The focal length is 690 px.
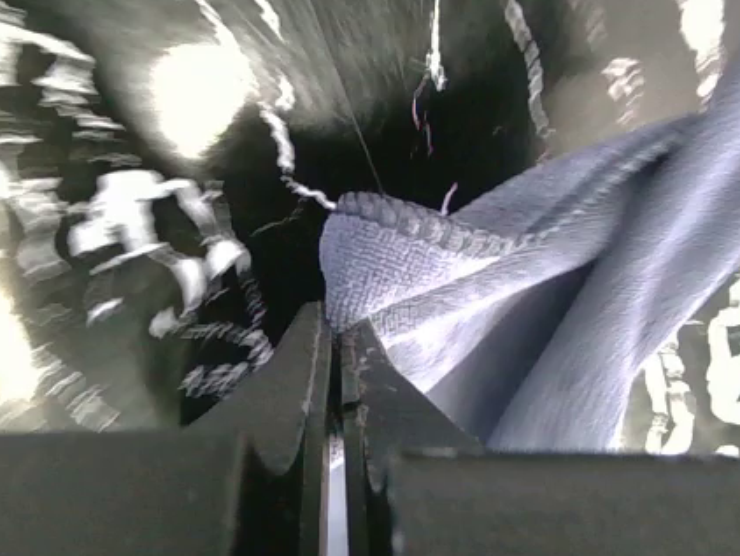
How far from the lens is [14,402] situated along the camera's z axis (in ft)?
0.593

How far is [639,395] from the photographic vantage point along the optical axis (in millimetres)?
281

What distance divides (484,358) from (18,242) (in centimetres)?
11.9

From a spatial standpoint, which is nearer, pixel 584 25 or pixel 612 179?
pixel 612 179

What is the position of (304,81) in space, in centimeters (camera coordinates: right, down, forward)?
(-1.8, -5.3, 18.2)

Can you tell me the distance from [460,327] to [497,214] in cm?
2.7

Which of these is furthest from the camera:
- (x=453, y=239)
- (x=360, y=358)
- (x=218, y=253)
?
(x=218, y=253)

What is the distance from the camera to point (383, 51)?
0.615 feet

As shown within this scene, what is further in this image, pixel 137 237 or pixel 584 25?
pixel 584 25

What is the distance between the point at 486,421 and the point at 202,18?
12.4 centimetres

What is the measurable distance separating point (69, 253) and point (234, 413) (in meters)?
0.107

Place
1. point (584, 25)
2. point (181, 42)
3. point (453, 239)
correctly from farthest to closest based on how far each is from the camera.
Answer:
point (584, 25)
point (181, 42)
point (453, 239)

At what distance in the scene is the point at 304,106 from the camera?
0.184 metres

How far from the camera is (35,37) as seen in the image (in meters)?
0.152

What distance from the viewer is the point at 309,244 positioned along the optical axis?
0.199 m

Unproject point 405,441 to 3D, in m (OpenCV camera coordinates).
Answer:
(0.004, 0.018, 0.079)

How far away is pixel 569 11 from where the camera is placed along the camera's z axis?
0.678 ft

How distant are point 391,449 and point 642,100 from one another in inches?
7.73

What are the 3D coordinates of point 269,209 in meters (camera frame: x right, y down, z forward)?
(-0.028, -0.019, 0.190)

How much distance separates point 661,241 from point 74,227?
0.141 meters

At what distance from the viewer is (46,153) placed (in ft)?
0.532

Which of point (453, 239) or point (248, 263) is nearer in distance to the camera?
point (453, 239)

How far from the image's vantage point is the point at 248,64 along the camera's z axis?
0.174m
